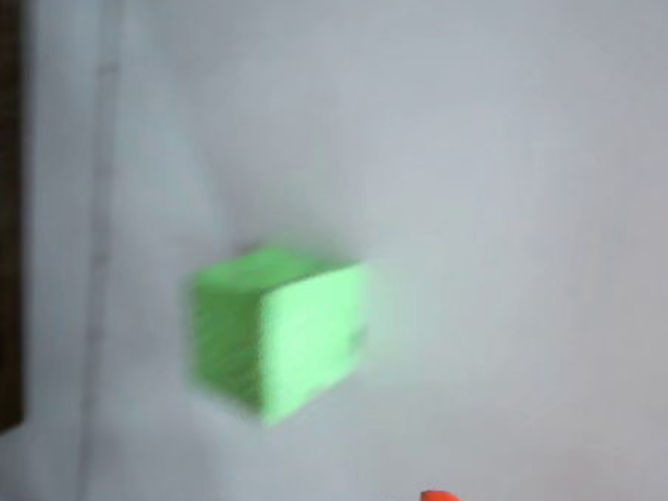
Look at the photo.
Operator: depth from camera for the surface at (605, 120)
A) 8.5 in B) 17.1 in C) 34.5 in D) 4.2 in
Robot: D) 4.2 in
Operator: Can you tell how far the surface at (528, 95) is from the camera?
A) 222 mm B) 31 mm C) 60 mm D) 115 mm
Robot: D) 115 mm
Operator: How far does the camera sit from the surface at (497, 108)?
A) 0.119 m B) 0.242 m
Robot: A) 0.119 m
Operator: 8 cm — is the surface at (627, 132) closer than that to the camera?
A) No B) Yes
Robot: A) No
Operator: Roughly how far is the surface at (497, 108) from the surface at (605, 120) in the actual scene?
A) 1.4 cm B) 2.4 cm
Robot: B) 2.4 cm
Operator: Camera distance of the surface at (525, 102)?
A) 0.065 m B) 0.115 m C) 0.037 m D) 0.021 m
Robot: B) 0.115 m
